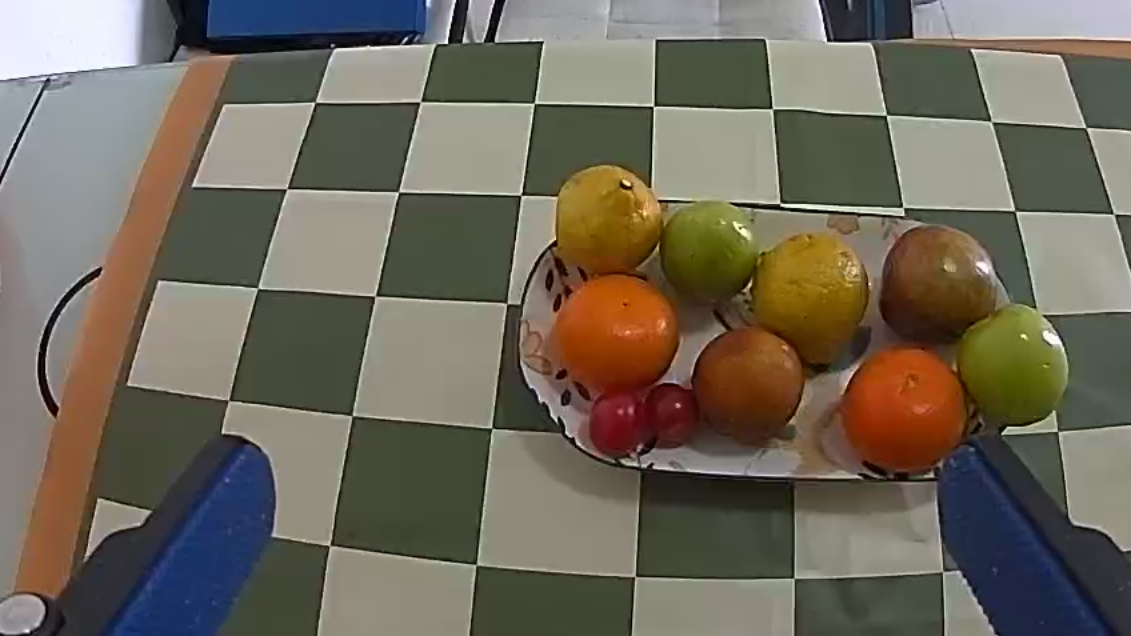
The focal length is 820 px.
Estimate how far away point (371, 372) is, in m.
0.442
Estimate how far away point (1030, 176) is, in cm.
49.8
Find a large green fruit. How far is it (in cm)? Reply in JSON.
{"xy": [1011, 358], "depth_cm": 35.2}
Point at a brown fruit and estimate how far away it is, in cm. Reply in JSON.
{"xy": [744, 376], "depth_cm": 37.4}
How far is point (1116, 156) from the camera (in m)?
0.504
